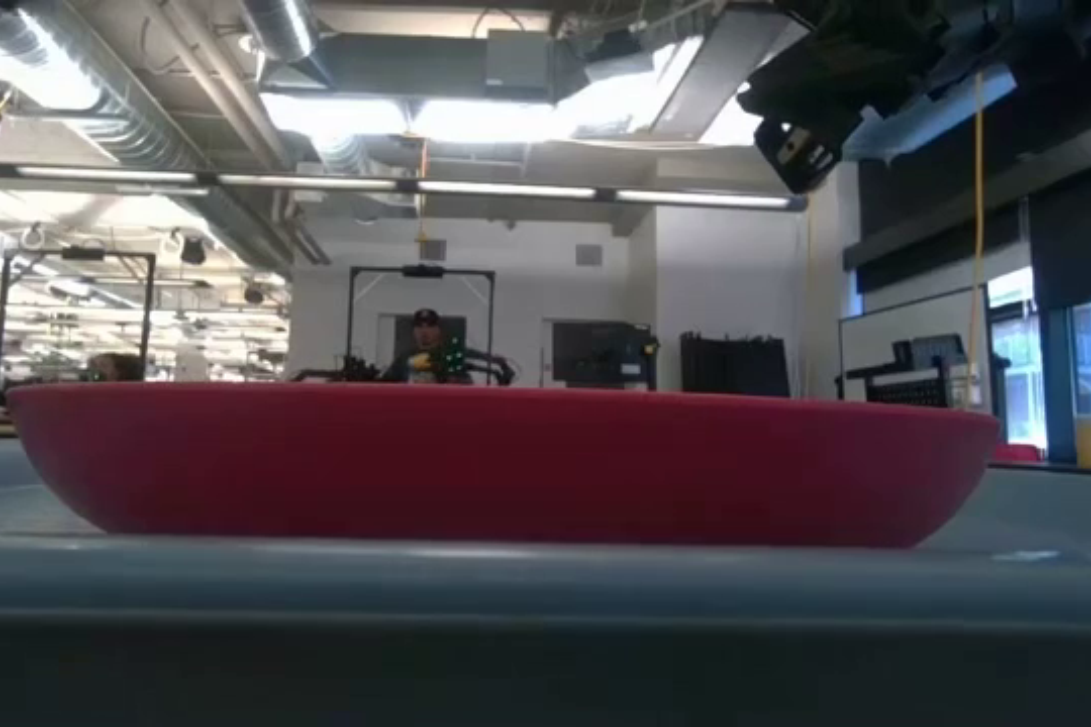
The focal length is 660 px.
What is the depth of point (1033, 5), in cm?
36.1
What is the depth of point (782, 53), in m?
0.335
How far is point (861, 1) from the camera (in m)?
0.334
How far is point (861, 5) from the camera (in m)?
0.335
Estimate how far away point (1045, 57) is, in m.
0.389
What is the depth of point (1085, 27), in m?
0.398
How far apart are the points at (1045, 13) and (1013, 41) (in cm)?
2.3
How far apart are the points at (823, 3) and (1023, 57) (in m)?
0.130
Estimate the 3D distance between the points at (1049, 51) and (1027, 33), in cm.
3.1
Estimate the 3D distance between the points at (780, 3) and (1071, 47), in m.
0.161
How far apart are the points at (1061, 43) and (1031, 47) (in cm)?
1.4
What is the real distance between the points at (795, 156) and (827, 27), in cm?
10.8
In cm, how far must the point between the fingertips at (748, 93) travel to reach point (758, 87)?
0.9
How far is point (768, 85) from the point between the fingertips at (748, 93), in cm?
1.2
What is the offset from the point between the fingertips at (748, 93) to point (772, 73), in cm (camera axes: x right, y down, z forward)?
0.9, -0.6, -0.9
